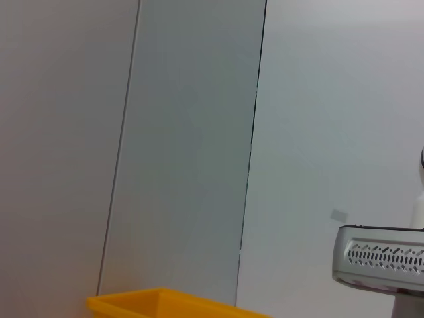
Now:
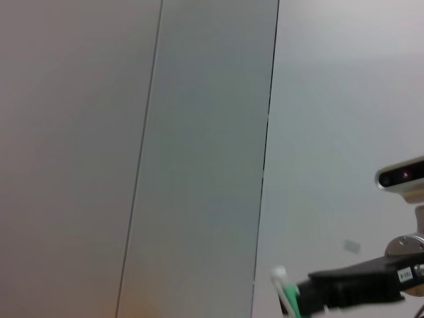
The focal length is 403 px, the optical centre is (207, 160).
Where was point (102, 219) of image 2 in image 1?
[85, 186]
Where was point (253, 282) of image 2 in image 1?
[240, 252]
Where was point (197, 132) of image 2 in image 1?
[185, 99]
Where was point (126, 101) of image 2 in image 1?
[109, 63]
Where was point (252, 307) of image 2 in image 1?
[239, 277]
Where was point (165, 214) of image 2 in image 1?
[151, 182]
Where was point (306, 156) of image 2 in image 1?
[295, 126]
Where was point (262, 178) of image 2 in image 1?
[251, 148]
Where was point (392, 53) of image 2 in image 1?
[385, 20]
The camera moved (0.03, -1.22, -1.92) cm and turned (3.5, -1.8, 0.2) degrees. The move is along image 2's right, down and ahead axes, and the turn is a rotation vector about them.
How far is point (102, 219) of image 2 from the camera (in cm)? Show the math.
Match in image 1: (85, 186)
Lens distortion: small
Corrected for the turn = (85, 186) rotated by (-3.5, 1.8, -0.2) degrees = (98, 211)
Shift in y = 211 - 219 = -8 px, too small to triangulate
Depth: about 51.3 cm
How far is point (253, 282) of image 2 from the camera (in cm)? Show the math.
Match in image 1: (240, 252)
Lens distortion: small
Corrected for the turn = (240, 252) rotated by (-3.5, 1.8, -0.2) degrees = (254, 278)
Shift in y = 278 - 282 = -4 px, too small to triangulate
Depth: about 85.1 cm
